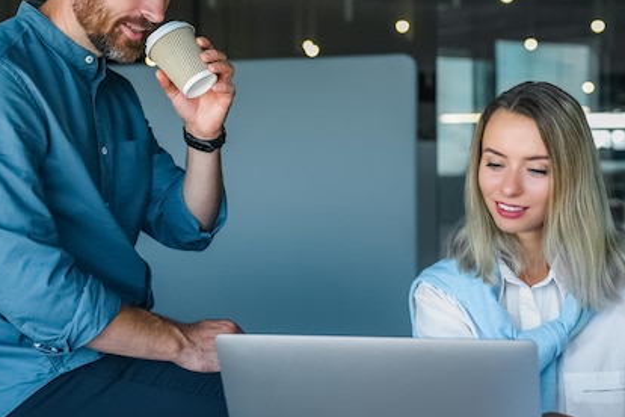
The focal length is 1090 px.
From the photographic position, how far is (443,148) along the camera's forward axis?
4619mm

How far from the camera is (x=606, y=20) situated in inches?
179

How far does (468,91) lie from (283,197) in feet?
6.38

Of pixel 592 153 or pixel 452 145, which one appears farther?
pixel 452 145

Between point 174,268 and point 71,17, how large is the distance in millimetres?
1172

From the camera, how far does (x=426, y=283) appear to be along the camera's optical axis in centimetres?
177

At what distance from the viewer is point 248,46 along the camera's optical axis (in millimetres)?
4971

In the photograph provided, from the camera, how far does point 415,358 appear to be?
1.09 meters

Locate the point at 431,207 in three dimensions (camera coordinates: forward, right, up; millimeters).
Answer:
(4386, 479, 3)

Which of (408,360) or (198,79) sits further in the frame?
(198,79)

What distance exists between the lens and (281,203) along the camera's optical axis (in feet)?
9.47

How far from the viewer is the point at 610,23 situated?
4548mm

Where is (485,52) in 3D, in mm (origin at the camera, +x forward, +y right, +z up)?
(4630, 740, 669)

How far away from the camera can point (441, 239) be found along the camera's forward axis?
4.51 metres

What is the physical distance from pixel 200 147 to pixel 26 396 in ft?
1.85

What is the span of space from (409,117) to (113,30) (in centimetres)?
105

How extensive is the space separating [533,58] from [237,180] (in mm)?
2083

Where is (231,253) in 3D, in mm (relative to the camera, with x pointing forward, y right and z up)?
(2926, -215, -119)

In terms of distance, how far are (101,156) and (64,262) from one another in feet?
1.14

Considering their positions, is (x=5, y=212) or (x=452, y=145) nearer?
(x=5, y=212)

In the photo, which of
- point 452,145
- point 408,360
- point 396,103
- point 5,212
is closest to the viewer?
point 408,360

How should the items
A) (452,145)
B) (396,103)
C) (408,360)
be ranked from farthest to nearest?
1. (452,145)
2. (396,103)
3. (408,360)

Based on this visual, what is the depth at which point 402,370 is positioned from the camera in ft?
3.60
